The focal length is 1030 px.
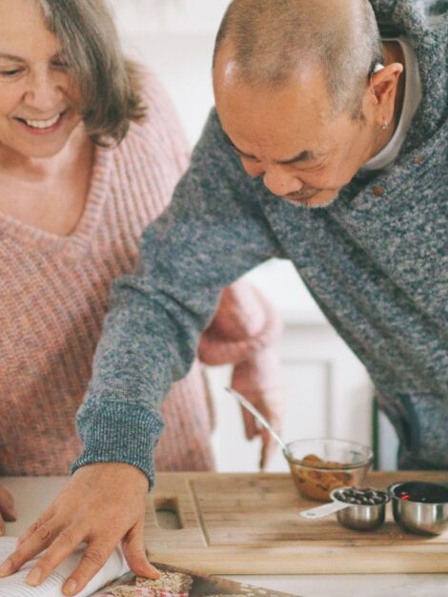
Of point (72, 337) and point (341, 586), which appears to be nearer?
point (341, 586)

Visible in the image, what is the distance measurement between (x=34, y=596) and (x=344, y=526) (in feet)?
1.22

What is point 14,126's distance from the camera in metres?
1.40

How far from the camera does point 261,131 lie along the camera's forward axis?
1123mm

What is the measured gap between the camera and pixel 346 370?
3.00 meters

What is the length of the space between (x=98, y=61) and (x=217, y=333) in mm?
538

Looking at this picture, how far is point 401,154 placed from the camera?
125 cm

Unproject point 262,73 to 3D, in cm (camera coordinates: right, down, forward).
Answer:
(4, -24, 109)

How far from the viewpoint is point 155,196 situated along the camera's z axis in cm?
158

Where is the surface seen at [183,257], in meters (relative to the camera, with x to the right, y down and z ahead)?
(-0.06, -0.06, 1.40)

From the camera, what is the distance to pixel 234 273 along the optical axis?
145 centimetres

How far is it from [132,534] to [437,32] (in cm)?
68

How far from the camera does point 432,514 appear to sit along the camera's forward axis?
1.14 meters

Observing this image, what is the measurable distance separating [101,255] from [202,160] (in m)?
0.22

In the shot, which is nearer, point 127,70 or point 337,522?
point 337,522

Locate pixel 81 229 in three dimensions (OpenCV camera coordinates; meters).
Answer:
(-0.20, -0.10, 1.48)

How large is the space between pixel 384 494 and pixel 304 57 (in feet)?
1.66

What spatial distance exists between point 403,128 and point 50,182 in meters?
0.54

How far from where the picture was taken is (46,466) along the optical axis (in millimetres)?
1520

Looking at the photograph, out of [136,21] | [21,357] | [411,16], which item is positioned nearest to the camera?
[411,16]

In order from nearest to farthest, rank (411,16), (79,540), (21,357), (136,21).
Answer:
(79,540), (411,16), (21,357), (136,21)

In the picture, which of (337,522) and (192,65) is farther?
(192,65)

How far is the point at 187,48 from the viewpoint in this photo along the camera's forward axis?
2933mm
